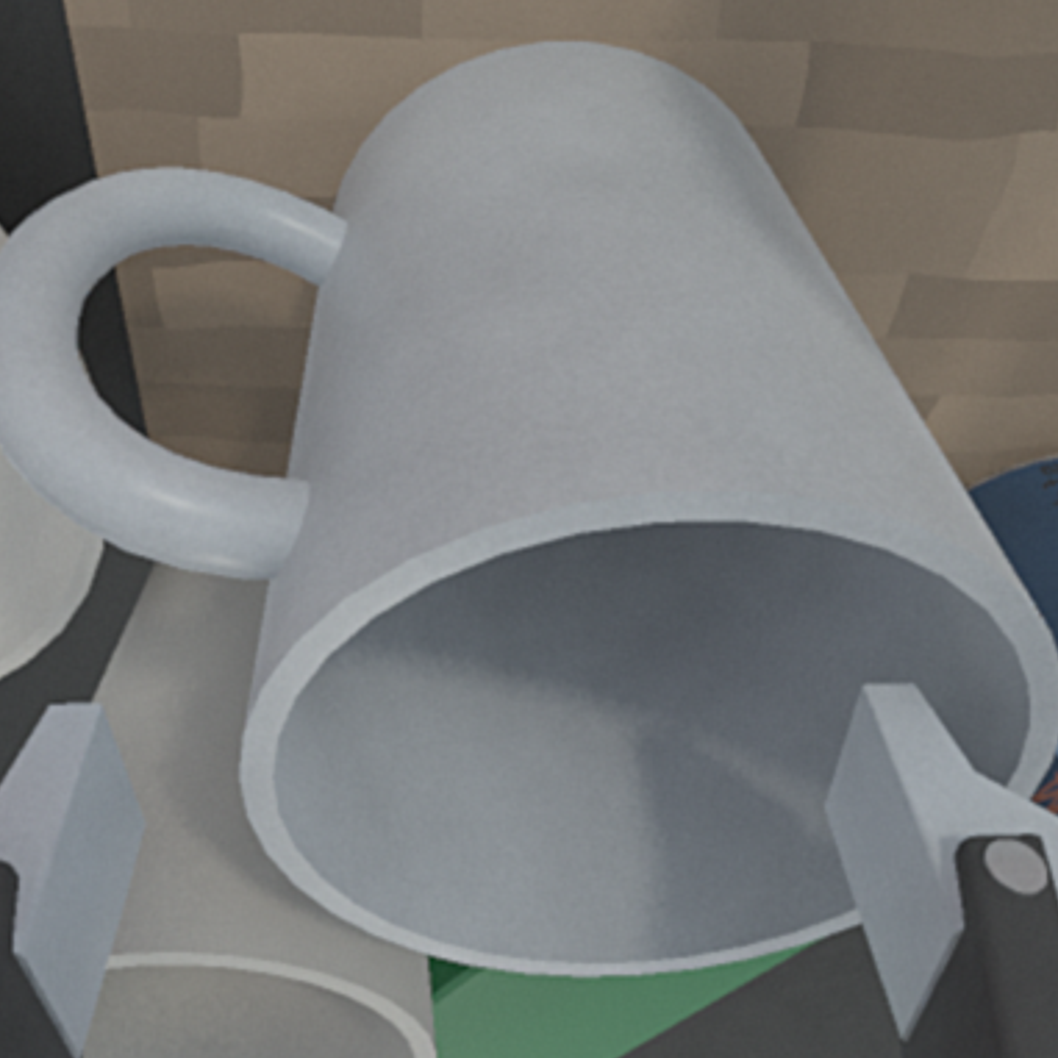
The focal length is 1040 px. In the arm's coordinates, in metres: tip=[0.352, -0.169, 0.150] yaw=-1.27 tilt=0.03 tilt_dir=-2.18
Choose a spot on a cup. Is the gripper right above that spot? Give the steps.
Cup: at (229, 884)
Going straight down, the gripper lands at: (463, 307)
Error right in the picture ≈ -0.033 m
Error up in the picture ≈ -0.033 m
Picture right, in the arm's axes = (cos(yaw), sin(yaw)) = (cos(-1.27), sin(-1.27)) = (0.296, -0.955)
Picture up, in the arm's axes = (-sin(yaw), cos(yaw)) = (0.955, 0.296)
Move = error right × picture right + error up × picture up = -0.033 × (0.296, -0.955) + (-0.033) × (0.955, 0.296) = (-0.041, 0.022) m
Goal = tip + move = (0.352, -0.169) + (-0.041, 0.022) = (0.311, -0.147) m
Distance to move = √((-0.041)² + 0.022²) = 0.047 m
Lined up (within 0.02 m)? 0.047 ≥ 0.02, so no
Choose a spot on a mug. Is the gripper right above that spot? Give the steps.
Mug: at (523, 401)
Going straight down, the gripper lands at: (463, 307)
Error right in the picture ≈ 0.004 m
Error up in the picture ≈ 0.042 m, after correcting for the viewing angle (in raw pixels, the point is below the landing spot)
Picture right, in the arm's axes = (cos(yaw), sin(yaw)) = (cos(-1.27), sin(-1.27)) = (0.296, -0.955)
Picture up, in the arm's axes = (-sin(yaw), cos(yaw)) = (0.955, 0.296)
Move = error right × picture right + error up × picture up = 0.004 × (0.296, -0.955) + 0.042 × (0.955, 0.296) = (0.041, 0.009) m
Goal = tip + move = (0.352, -0.169) + (0.041, 0.009) = (0.393, -0.160) m
Distance to move = √(0.041² + 0.009²) = 0.042 m
Lined up (within 0.02 m)? 0.042 ≥ 0.02, so no
